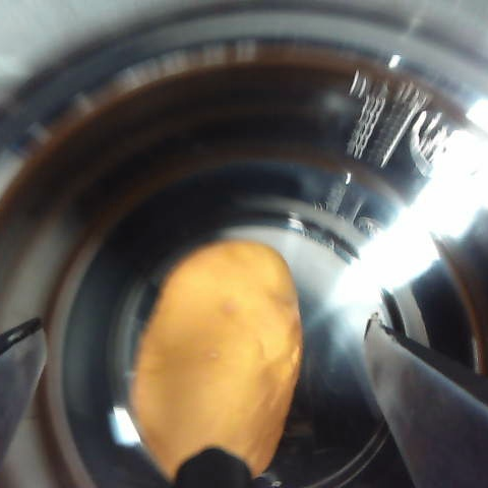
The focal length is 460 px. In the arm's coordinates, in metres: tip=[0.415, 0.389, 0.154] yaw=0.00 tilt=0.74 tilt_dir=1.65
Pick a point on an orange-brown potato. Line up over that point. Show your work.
Orange-brown potato: at (219, 347)
Where the gripper would land: (209, 340)
Gap right in the picture ≈ 0.003 m
Gap up in the picture ≈ -0.002 m
Picture right, in the arm's axes = (cos(yaw), sin(yaw)) = (cos(0.00), sin(0.00)) = (1.000, 0.000)
Picture up, in the arm's axes = (-sin(yaw), cos(yaw)) = (0.000, 1.000)
Move = gap right · picture right + gap up · picture up = 0.003 · (1.000, 0.000) + (-0.002) · (0.000, 1.000) = (0.003, -0.002) m
New position = tip + move = (0.415, 0.389) + (0.003, -0.002) = (0.418, 0.387) m
Length of the move = √(0.003² + (-0.002)²) = 0.004 m
Lined up already (within 0.02 m)? 0.004 < 0.02, so yes
